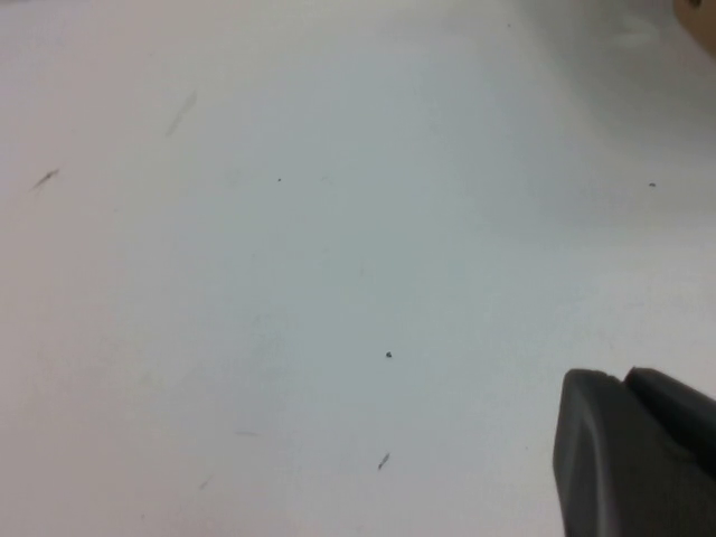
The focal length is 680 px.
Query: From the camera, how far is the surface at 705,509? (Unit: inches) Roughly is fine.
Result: Looks like 3 inches.
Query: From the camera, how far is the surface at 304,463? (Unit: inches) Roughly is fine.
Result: Looks like 10 inches.
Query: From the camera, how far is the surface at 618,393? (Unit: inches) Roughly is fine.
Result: Looks like 4 inches.
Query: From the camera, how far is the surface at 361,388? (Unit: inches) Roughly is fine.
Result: Looks like 11 inches.
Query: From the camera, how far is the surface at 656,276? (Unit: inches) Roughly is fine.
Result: Looks like 12 inches.
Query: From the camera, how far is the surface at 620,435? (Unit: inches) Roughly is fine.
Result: Looks like 3 inches.
